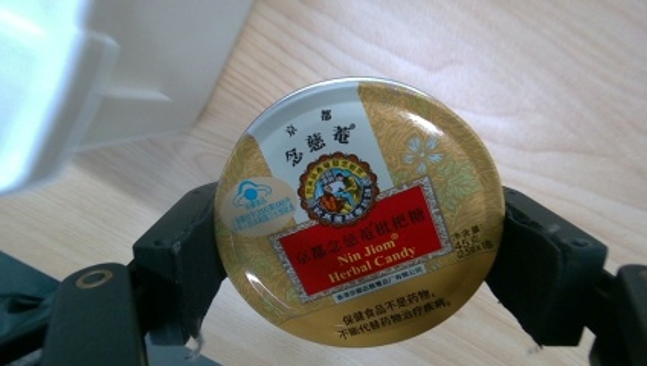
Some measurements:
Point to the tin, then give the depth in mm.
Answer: [359, 208], 78 mm
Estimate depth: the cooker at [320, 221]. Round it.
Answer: I'd need a view that shows the cooker, and this one doesn't.
